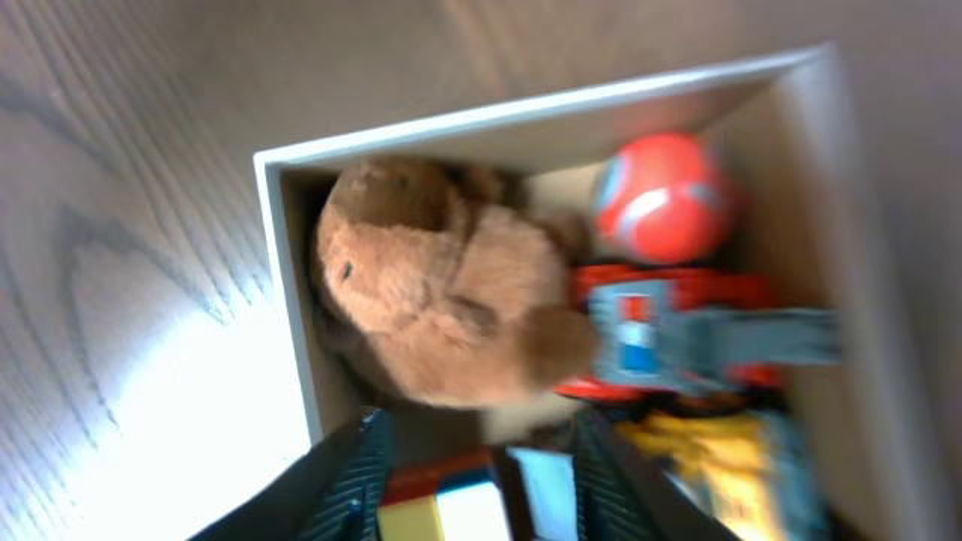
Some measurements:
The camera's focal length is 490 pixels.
What's the approach distance from the fingertips to the brown plush toy?
a) 8 centimeters
b) 4 centimeters
a

What's the left-right and up-down distance between where the gripper is pointing and the red ball?
a) left 7 centimeters, then up 2 centimeters
b) right 7 centimeters, then up 2 centimeters
b

I need the distance from the fingertips to the box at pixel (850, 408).
a) 31 centimeters
b) 8 centimeters
c) 16 centimeters
c

Tool tip moves 30 centimeters along its heading. Still short of the red ball afterwards?
a) Yes
b) No
b

So is the brown plush toy left of the fingers, or right of them?
a) left
b) right
a

